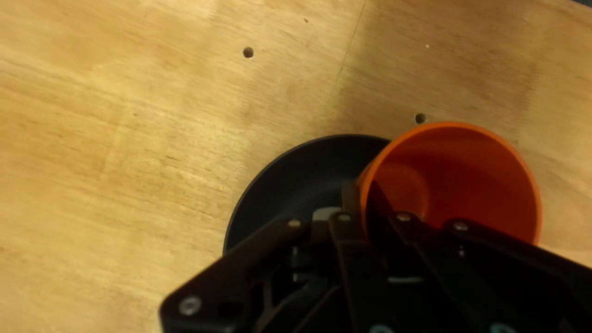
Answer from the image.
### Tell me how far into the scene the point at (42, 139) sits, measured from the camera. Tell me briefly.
Roughly 28.5cm.

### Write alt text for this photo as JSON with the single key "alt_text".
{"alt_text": "A black gripper holding an orange cup beside a round black dish on a wooden surface, seen from above."}

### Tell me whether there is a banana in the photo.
No, there is no banana in the photo.

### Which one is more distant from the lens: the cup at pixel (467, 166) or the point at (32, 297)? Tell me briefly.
The point at (32, 297) is farther.

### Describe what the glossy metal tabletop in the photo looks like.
The surface isn't metal; it's light-coloured wood with visible grain and a couple of small dark holes.

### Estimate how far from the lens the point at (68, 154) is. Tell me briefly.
28.5cm, roughly.

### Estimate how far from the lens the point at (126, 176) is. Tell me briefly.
It's about 28.7cm away.

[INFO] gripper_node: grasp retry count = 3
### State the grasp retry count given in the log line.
The grasp retry count is 3.

